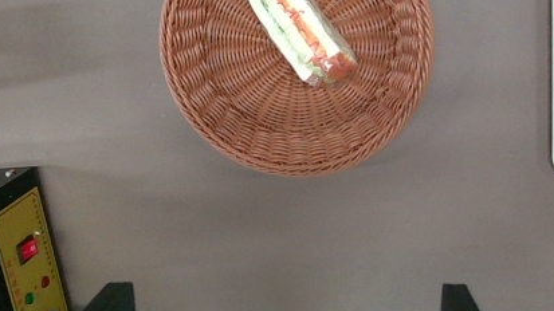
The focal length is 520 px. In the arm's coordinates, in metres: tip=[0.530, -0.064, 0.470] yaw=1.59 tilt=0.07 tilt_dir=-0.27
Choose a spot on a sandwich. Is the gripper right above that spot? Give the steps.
Sandwich: pixel (301, 23)
Going straight down, the gripper lands at: (326, 76)
Offset right in the image ≈ -0.021 m
Offset up in the image ≈ 0.067 m
Image right, in the arm's axes = (cos(yaw), sin(yaw)) = (cos(1.59), sin(1.59)) = (-0.019, 1.000)
Image up, in the arm's axes = (-sin(yaw), cos(yaw)) = (-1.000, -0.019)
Move = offset right × image right + offset up × image up = -0.021 × (-0.019, 1.000) + 0.067 × (-1.000, -0.019) = (-0.067, -0.022) m
New position = tip + move = (0.530, -0.064) + (-0.067, -0.022) = (0.463, -0.086) m
Distance to move = √((-0.067)² + (-0.022)²) = 0.071 m
Lined up (within 0.02 m)? 0.071 ≥ 0.02, so no
